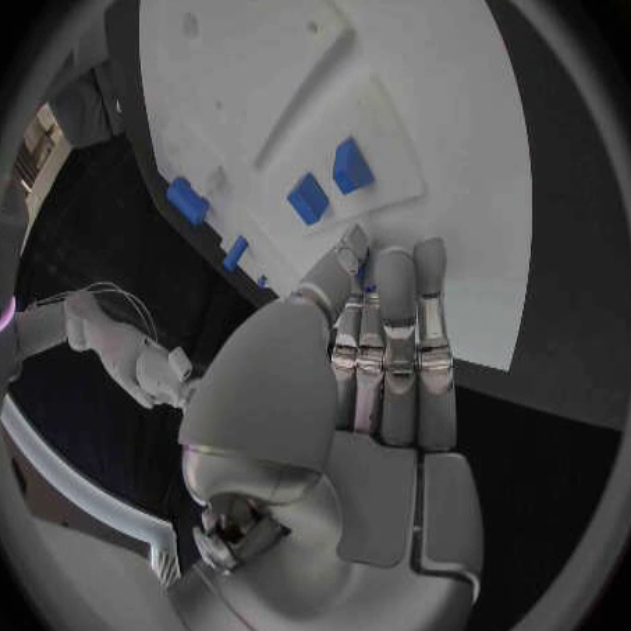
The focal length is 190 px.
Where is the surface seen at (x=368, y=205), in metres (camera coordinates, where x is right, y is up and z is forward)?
(0.030, 0.051, 0.100)

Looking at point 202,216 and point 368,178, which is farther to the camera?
point 202,216

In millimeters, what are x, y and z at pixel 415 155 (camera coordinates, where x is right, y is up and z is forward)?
(47, 61, 70)

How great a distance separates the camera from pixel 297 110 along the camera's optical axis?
0.082 meters

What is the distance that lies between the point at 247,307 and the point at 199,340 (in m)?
0.375

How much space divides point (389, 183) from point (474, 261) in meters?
0.064

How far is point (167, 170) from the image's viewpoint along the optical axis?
215 mm

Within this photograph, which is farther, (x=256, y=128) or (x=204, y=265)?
(x=204, y=265)

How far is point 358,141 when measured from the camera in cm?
7.5

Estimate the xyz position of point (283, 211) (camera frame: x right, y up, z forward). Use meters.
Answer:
(-0.029, 0.075, 0.160)

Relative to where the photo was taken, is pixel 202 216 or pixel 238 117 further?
pixel 202 216

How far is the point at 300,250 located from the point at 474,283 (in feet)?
0.536

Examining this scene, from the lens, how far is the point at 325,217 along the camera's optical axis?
0.129m

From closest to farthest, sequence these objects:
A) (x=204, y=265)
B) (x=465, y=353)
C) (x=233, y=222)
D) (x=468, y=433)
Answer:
(x=465, y=353), (x=233, y=222), (x=468, y=433), (x=204, y=265)

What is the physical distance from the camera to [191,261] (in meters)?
0.986

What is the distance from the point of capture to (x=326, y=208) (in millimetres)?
121

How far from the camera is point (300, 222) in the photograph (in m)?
0.156

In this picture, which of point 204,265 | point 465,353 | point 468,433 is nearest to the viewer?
point 465,353

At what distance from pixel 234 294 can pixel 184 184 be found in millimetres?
1074

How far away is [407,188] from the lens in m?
0.079

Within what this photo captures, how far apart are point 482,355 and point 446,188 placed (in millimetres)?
143

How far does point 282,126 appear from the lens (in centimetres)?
9.2

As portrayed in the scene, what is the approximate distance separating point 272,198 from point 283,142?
53 mm
